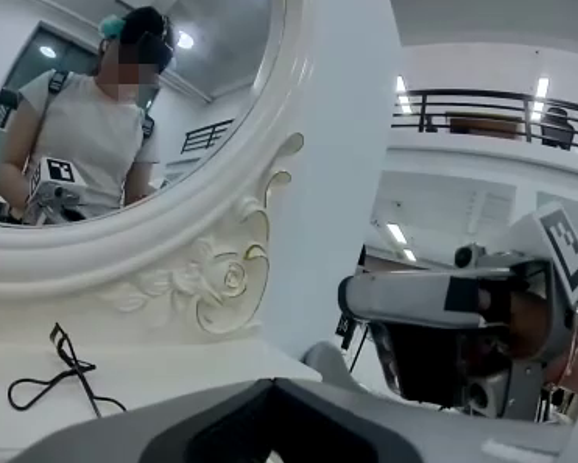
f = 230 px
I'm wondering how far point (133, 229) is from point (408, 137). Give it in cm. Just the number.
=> 319.0
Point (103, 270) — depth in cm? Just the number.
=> 16.6
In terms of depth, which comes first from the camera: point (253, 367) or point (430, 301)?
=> point (430, 301)
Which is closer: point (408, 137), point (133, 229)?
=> point (133, 229)
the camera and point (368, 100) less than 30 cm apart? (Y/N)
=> N
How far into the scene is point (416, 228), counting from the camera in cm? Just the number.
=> 416.9
